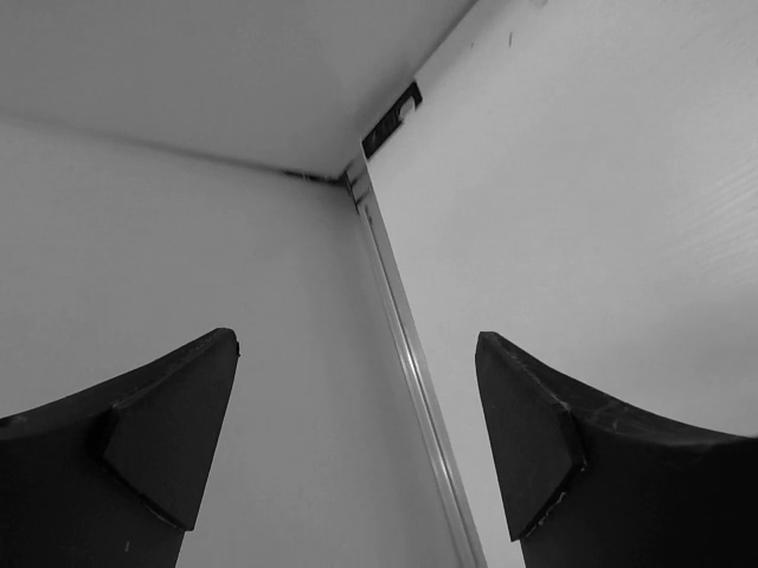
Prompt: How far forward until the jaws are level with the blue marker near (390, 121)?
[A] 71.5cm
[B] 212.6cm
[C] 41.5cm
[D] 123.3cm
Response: [C]

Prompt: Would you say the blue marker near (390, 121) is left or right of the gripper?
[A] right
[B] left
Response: [A]

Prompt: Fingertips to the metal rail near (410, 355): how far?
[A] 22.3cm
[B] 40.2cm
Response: [B]

